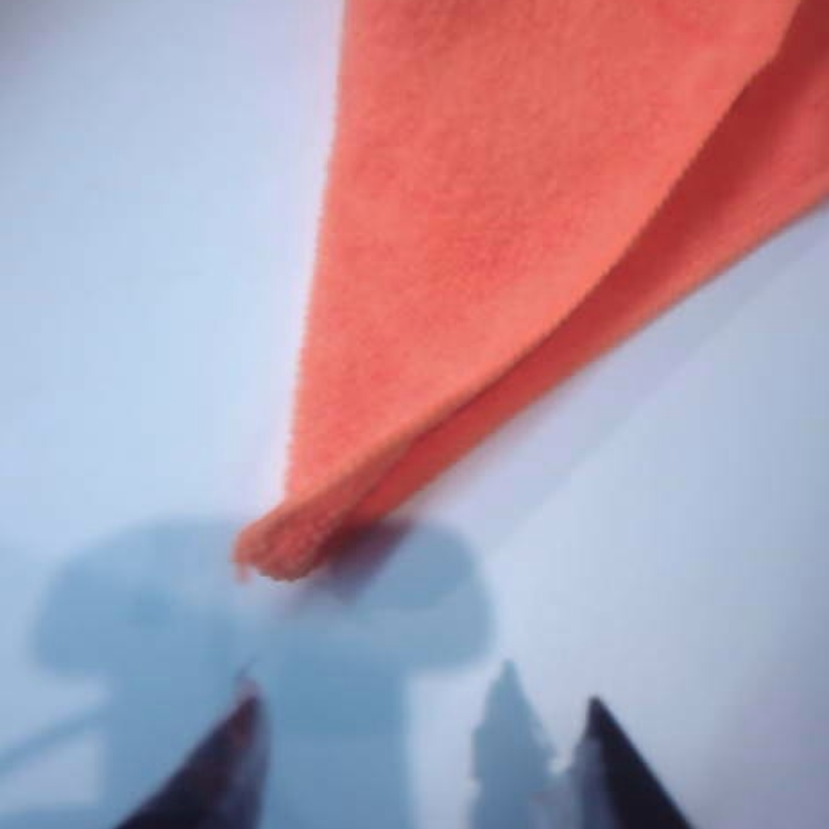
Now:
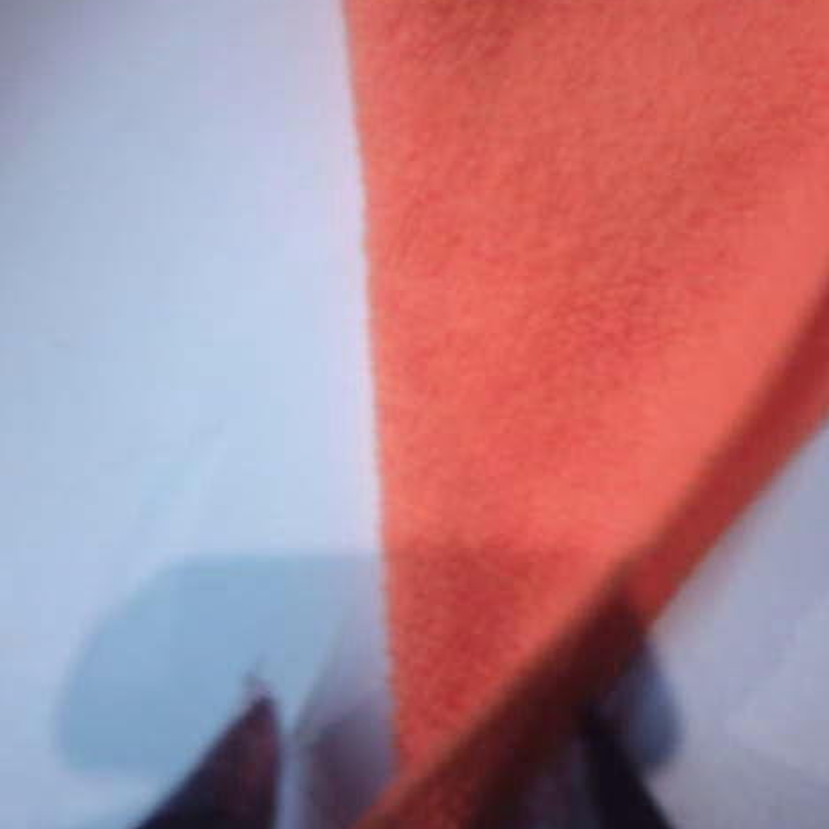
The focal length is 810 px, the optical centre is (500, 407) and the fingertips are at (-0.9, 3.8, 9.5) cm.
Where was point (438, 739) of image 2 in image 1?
[314, 482]
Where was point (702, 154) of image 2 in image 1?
[570, 153]
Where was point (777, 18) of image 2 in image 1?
[647, 68]
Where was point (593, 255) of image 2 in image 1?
[480, 205]
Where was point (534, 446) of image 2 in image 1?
[415, 324]
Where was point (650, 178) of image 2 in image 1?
[531, 161]
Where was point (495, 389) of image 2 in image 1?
[397, 282]
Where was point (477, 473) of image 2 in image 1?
[374, 333]
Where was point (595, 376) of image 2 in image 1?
[466, 287]
